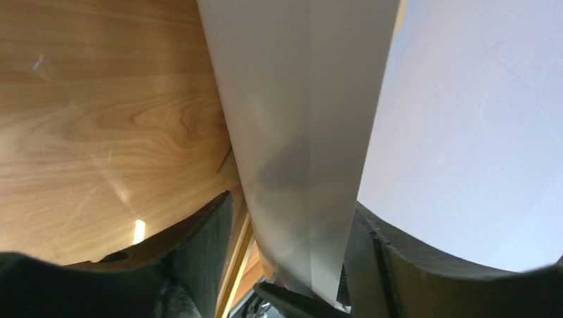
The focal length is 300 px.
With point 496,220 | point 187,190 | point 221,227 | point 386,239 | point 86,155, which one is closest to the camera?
point 386,239

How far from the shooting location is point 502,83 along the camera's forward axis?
2.028 feet

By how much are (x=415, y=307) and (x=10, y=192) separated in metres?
0.176

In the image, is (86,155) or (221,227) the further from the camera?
(86,155)

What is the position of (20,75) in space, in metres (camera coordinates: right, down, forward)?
(-0.109, -0.035, 0.129)

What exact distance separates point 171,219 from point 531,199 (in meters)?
0.749

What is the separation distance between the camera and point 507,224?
0.680 meters

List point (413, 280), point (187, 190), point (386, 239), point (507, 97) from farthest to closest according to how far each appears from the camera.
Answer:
1. point (507, 97)
2. point (187, 190)
3. point (386, 239)
4. point (413, 280)

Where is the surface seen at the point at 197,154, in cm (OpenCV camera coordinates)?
(-7.0, -0.3, 25.3)

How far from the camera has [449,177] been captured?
0.712m

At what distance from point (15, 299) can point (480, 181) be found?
81.4cm

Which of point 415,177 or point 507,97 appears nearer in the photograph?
point 507,97

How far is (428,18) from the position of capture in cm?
64.8

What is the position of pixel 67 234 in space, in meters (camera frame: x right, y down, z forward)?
(-0.126, 0.044, 0.178)

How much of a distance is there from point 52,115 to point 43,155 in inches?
0.83

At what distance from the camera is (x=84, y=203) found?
0.180 meters

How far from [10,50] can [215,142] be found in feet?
0.513

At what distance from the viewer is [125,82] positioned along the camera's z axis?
0.171 meters

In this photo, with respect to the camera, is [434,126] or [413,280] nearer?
[413,280]

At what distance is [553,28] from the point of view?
0.561 meters

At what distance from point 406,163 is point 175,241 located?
0.744 metres

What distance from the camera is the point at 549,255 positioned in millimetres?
655

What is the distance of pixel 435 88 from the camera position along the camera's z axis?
67.5 cm
